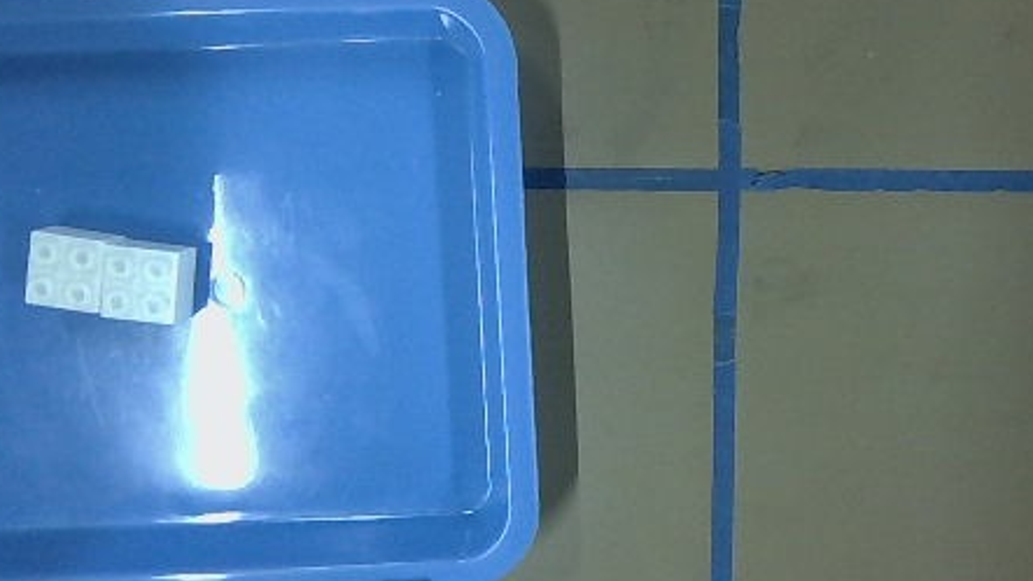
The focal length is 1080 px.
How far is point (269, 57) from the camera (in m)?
0.481
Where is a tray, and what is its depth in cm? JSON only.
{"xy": [318, 435], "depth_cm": 49.9}
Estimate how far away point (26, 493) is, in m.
0.500
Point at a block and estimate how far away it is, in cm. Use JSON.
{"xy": [148, 276], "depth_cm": 47.1}
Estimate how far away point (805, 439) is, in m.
0.506
